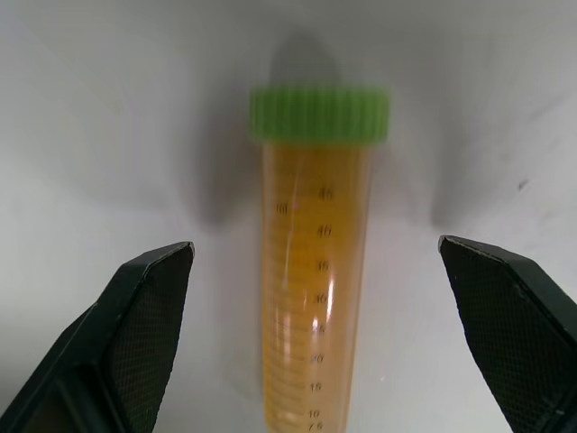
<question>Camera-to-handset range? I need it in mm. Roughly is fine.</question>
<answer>not visible</answer>
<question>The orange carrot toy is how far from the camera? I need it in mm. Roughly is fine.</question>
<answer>can't see any orange carrot toy</answer>
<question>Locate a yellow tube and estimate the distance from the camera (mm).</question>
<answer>(314, 288), 94 mm</answer>
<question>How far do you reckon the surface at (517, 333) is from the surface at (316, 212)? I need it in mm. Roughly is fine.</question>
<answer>47 mm</answer>
